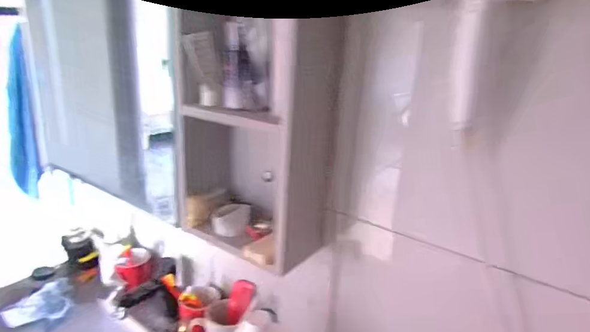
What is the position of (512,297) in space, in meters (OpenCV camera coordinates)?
(0.290, 0.175, 0.554)

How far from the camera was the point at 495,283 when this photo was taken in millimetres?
562

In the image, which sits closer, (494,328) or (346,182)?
(494,328)

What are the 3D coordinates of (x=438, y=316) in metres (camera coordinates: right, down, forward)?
(0.208, 0.219, 0.605)

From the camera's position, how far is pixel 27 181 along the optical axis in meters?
1.272

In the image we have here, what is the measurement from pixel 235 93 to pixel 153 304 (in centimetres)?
59.4

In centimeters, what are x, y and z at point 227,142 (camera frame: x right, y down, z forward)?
(-12.2, -4.3, 75.3)

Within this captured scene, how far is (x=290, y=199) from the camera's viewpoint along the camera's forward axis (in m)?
0.591

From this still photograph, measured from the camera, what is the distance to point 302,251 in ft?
2.097

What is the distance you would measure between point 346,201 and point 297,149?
144 millimetres

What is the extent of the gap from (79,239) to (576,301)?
1.103 m

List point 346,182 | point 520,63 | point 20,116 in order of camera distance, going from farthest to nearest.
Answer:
point 20,116, point 346,182, point 520,63

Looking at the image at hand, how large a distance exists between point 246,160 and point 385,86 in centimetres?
27.0

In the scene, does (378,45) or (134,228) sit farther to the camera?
(134,228)

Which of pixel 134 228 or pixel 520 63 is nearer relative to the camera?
pixel 520 63

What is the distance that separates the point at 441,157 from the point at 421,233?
0.118 meters

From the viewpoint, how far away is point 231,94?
0.644 metres

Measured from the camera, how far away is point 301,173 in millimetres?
596

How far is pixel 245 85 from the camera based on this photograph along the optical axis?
0.636 meters

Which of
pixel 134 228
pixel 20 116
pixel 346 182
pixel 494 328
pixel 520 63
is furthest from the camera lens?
pixel 20 116

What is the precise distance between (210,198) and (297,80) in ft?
1.013

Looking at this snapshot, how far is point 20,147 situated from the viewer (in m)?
1.246

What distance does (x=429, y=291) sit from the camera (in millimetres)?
615
